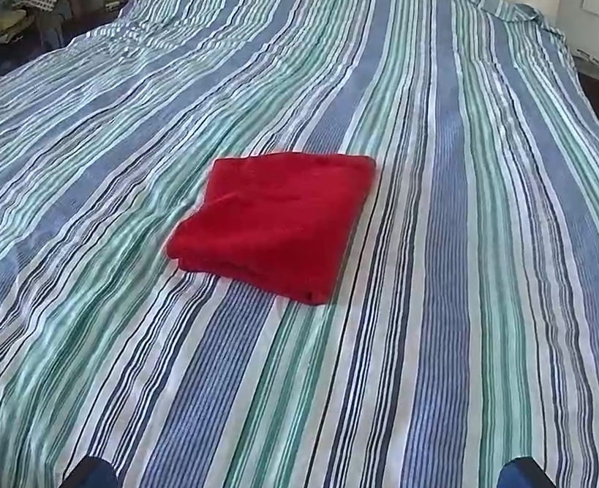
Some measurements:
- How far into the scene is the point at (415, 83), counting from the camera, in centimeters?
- Somewhere near 96.4 cm.
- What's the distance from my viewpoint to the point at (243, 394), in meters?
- Around 0.365 m.
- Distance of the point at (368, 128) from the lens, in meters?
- Close to 0.744 m.
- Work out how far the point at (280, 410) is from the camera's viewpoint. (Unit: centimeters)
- It's about 35.7 cm away.
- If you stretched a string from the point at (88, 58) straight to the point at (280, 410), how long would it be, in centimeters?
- Around 127.0 cm, point to point.
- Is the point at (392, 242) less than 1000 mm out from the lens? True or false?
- True
